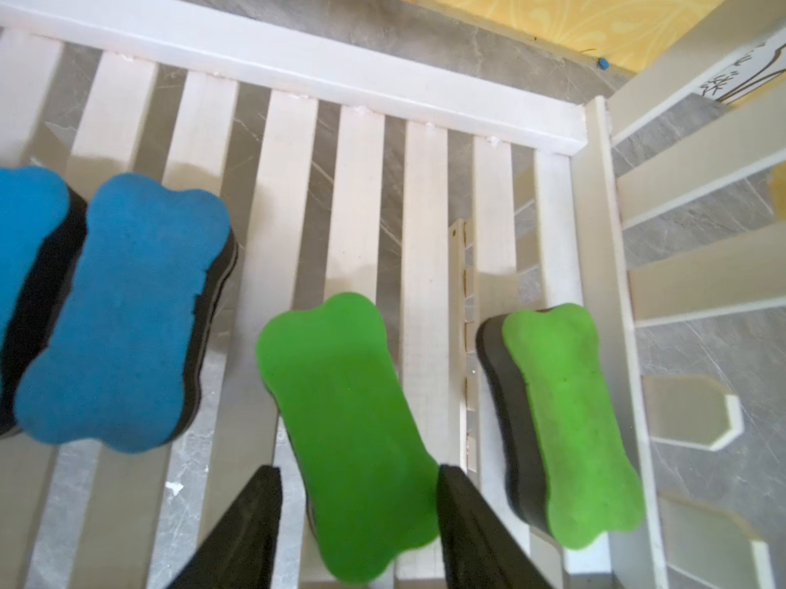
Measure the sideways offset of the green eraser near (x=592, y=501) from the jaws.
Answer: 7 centimeters to the right
